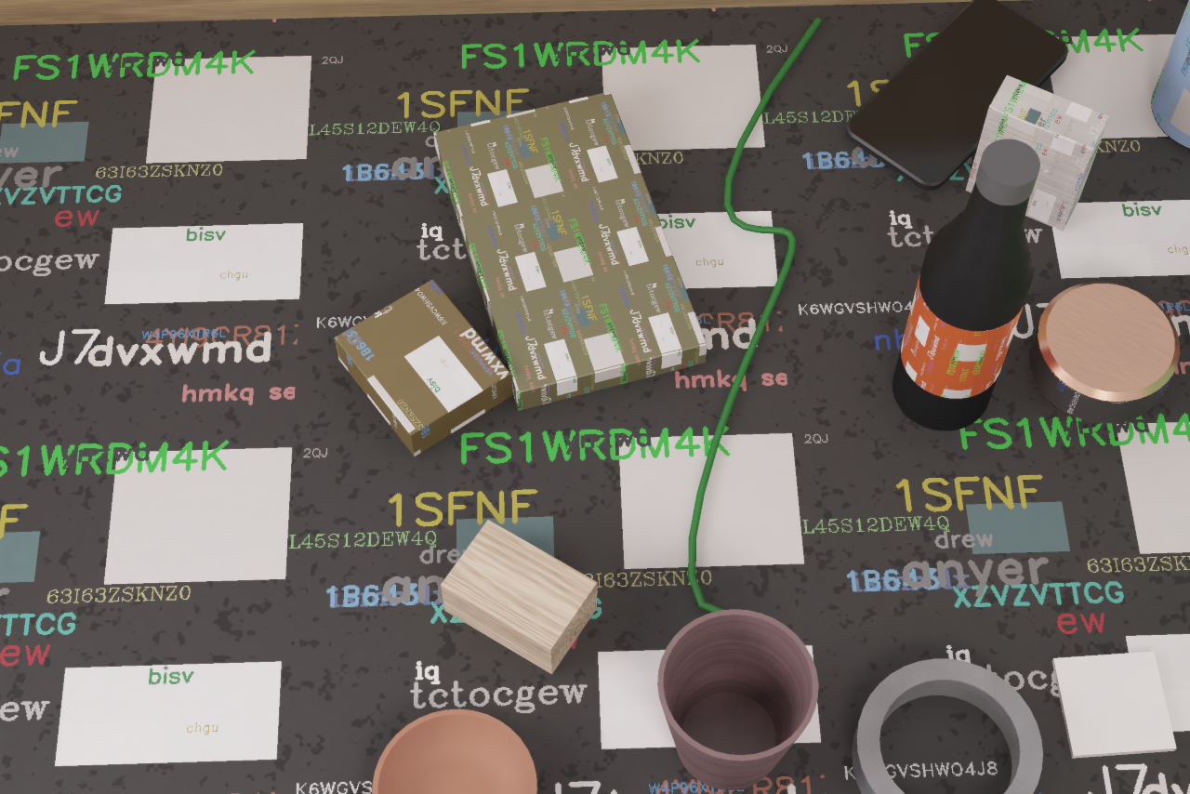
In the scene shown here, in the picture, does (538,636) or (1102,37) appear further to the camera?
(1102,37)

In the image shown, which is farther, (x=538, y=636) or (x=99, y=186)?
(x=99, y=186)

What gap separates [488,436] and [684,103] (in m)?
0.282

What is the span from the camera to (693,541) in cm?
114.7

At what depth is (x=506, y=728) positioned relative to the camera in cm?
107.1

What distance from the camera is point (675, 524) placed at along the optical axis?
115.8cm

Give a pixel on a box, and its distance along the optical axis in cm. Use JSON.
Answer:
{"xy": [1052, 138], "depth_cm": 119.6}

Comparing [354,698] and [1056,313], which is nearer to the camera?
[354,698]

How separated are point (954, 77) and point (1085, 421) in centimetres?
26.5

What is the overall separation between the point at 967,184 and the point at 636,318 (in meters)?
0.243

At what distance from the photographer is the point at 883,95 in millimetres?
1306

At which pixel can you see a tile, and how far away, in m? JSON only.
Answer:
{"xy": [1113, 705], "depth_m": 1.098}

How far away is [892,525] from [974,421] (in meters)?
0.089

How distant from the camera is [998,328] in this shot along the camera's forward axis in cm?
109.1

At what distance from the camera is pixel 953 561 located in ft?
3.760

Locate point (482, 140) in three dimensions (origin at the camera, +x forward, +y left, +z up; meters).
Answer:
(1.269, 0.072, 0.166)

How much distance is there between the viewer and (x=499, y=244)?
48.37 inches

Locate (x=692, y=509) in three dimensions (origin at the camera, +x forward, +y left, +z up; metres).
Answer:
(1.163, -0.058, -0.066)

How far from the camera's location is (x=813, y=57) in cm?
133.3
